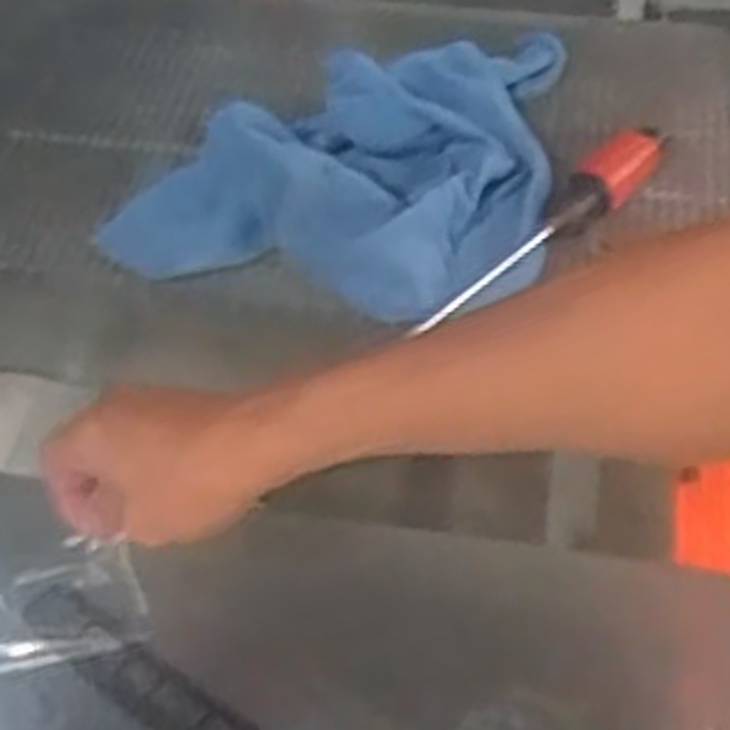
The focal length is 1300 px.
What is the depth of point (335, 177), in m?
0.863
